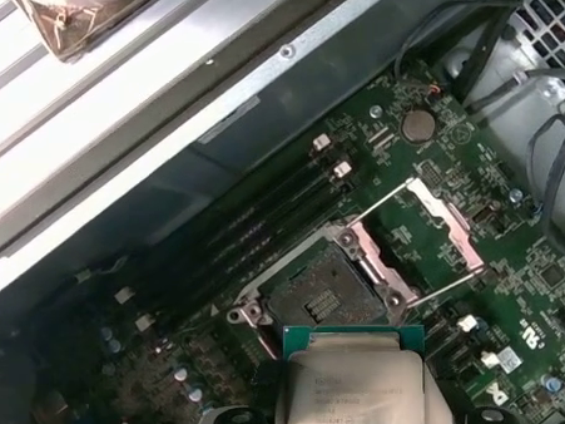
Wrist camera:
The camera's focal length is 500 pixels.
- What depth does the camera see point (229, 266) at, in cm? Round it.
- approx. 31 centimeters
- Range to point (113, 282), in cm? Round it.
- approx. 32 centimeters
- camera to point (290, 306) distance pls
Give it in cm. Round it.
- approx. 30 centimeters
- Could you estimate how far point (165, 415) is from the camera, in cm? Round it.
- approx. 31 centimeters
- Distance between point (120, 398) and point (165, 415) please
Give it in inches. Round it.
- approx. 1 inch
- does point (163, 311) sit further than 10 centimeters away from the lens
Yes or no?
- yes
